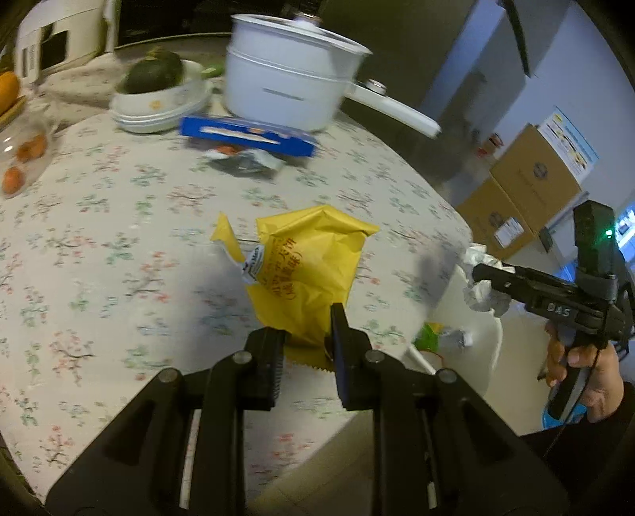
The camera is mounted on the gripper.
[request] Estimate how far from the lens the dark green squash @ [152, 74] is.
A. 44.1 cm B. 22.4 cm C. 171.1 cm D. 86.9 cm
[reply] B.
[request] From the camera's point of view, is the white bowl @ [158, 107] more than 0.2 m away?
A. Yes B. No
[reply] A.
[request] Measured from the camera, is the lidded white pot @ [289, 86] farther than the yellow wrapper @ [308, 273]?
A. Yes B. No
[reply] A.
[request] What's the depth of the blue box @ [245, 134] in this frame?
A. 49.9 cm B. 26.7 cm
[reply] B.
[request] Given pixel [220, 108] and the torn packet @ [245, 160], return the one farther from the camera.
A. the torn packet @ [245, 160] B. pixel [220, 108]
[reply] B.
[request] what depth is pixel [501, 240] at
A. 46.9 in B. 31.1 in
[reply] B.
